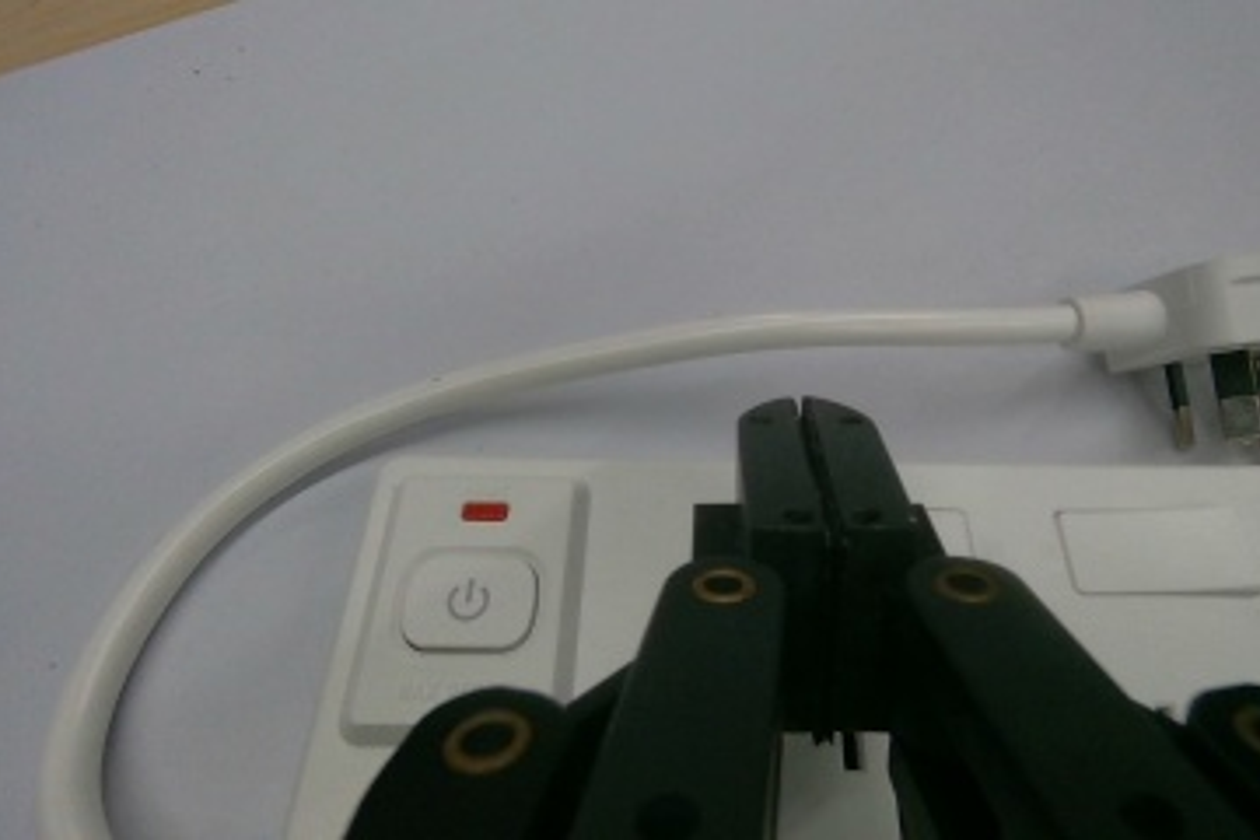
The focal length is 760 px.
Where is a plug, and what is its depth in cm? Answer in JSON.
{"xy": [1247, 306], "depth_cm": 13.3}
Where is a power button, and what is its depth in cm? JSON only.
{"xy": [470, 596], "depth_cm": 10.4}
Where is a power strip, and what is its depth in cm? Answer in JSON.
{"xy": [1223, 575], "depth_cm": 11.4}
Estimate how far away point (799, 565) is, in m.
0.08
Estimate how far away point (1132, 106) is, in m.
0.22
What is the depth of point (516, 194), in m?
0.19
